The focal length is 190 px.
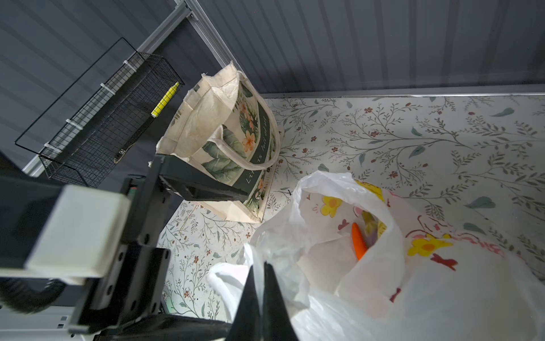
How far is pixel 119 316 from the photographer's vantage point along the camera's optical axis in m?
0.14

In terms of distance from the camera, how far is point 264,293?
7.6cm

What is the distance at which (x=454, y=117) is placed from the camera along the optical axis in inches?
14.34

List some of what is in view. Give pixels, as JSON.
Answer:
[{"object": "orange carrot", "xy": [358, 243]}]

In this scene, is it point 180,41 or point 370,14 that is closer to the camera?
point 370,14

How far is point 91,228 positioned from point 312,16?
0.57m

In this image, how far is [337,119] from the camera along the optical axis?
0.52m

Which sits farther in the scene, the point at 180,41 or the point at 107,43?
the point at 180,41

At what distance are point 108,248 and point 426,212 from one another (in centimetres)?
41.1

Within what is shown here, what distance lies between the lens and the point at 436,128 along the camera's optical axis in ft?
1.22

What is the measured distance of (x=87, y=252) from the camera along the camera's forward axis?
0.08 m

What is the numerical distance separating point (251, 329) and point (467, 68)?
56.5 centimetres

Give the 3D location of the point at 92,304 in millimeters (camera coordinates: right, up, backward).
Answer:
(-111, -84, -125)

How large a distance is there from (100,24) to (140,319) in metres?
0.69

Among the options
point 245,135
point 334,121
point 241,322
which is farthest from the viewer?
point 334,121

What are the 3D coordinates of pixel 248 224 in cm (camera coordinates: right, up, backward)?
(-3.8, -14.1, -50.0)

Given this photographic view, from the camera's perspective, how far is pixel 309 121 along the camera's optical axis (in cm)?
57.5

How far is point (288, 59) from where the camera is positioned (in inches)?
24.12
